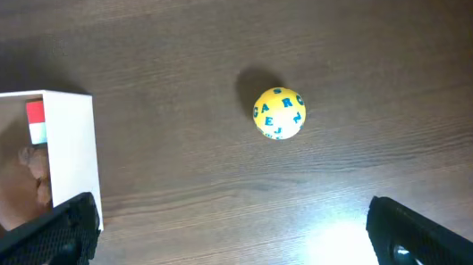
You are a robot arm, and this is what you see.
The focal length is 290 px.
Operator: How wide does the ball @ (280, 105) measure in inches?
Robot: 2.5 inches.
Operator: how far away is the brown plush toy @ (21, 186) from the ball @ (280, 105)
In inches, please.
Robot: 12.3 inches.
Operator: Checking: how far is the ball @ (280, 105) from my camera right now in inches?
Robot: 13.6 inches.
